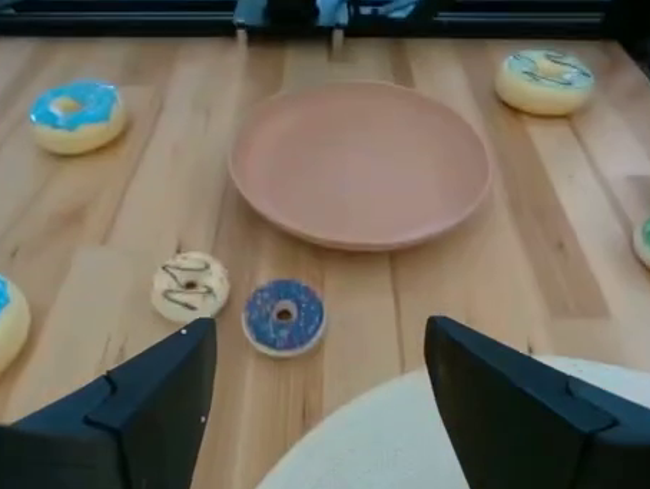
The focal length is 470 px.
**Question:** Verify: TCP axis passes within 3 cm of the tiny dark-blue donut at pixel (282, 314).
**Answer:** No

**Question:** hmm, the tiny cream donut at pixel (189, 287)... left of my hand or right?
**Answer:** I'd say left.

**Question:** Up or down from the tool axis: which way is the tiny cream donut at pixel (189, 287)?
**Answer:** In the gripper's own frame, pointing straight at the tiny cream donut at pixel (189, 287) requires the gripper to move down.

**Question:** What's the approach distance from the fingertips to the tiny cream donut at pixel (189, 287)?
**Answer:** It's 16.1 cm.

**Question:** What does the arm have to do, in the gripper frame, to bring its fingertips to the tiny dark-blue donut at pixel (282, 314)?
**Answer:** It's 1.1 cm left, 6.7 cm down and 14.8 cm forward.

